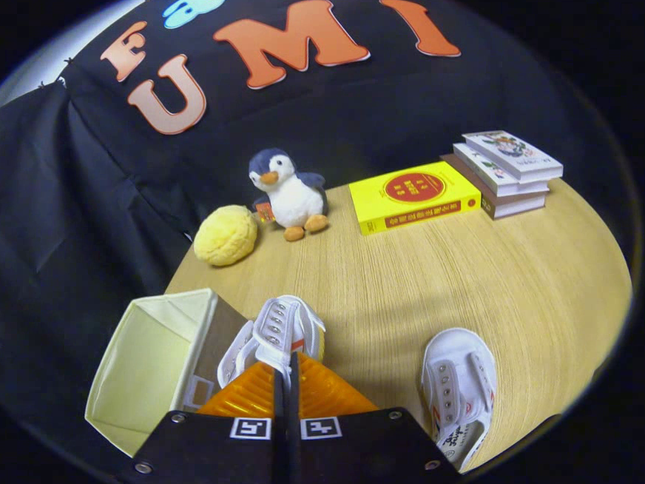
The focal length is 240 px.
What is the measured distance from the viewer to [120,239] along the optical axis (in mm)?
723

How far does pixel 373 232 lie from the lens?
455 millimetres

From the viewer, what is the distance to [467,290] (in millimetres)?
297

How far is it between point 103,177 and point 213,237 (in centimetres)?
70.7

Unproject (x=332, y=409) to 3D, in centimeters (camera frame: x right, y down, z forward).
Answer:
(0.7, 7.8, 7.7)

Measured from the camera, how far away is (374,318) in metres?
0.32

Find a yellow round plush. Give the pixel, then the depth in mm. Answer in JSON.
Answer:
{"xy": [225, 235], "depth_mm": 492}

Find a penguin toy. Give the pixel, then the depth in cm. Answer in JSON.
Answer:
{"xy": [288, 193], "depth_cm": 49.5}

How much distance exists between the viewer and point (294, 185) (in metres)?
0.49

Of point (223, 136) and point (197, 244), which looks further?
point (223, 136)

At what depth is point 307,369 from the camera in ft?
0.37

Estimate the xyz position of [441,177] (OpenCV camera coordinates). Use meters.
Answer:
(0.263, -0.162, 0.470)

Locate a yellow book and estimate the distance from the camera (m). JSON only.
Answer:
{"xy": [414, 195], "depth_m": 0.448}

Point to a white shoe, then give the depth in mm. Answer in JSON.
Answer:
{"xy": [277, 330], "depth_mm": 147}

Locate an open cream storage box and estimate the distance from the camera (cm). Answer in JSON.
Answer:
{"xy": [152, 356], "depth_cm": 28.5}

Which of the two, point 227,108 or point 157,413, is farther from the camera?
point 227,108

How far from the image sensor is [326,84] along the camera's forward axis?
19.87 inches

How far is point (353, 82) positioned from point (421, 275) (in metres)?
0.55

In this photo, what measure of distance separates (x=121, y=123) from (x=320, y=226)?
2.958 ft

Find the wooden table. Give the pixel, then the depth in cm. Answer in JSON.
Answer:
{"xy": [455, 274], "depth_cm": 32.4}

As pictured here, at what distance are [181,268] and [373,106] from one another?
2.453 ft

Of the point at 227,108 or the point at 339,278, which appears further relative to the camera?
the point at 227,108

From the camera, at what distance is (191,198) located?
86.6cm
